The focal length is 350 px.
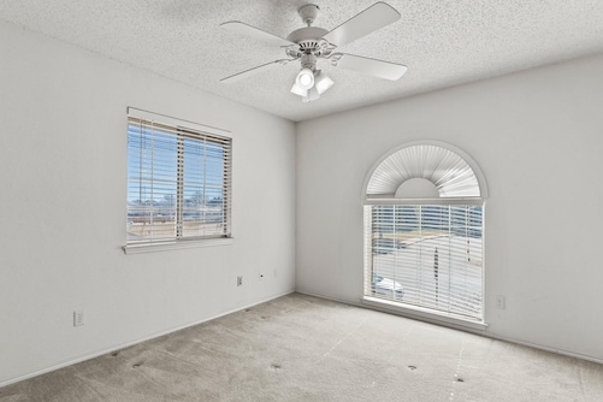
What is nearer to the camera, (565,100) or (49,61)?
(49,61)

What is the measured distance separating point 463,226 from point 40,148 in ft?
13.1

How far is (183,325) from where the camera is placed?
3.50m

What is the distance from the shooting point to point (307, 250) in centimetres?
505

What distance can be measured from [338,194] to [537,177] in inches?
83.4

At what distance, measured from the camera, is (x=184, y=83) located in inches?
140

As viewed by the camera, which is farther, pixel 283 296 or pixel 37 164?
pixel 283 296

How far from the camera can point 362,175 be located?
4539 mm

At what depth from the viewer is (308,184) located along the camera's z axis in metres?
5.04

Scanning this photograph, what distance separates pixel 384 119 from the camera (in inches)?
171

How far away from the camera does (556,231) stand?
11.0 ft

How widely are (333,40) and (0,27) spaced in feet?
7.57

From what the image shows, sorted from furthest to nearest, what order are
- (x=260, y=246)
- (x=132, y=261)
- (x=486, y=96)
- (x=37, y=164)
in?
(x=260, y=246) > (x=486, y=96) > (x=132, y=261) > (x=37, y=164)

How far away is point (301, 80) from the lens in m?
2.29

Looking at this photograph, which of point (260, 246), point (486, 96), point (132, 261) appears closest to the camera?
point (132, 261)

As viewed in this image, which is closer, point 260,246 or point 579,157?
point 579,157

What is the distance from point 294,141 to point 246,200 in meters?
1.34

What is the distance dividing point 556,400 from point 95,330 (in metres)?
3.43

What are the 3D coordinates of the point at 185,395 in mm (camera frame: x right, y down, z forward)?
(-779, 1303, 2272)

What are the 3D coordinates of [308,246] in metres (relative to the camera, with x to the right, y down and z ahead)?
(0.08, 0.65, 5.03)

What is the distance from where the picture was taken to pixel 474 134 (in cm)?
376

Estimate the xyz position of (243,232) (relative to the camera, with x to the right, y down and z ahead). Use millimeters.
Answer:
(-727, 395, 4275)

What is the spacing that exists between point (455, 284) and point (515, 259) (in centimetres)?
64
